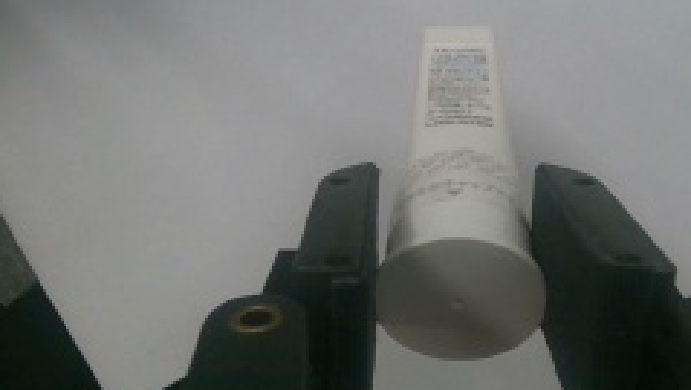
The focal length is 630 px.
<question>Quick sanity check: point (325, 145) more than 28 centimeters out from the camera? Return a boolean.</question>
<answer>False</answer>
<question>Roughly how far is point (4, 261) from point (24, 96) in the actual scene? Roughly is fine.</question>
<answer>Approximately 92 centimeters</answer>
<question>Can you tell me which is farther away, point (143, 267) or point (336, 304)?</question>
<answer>Point (143, 267)</answer>
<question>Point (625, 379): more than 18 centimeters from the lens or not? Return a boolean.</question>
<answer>False</answer>
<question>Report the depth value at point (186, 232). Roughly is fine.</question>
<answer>Approximately 21 centimeters</answer>
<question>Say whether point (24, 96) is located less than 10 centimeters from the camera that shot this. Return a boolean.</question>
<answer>False</answer>
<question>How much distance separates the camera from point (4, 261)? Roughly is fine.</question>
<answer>Approximately 105 centimeters</answer>
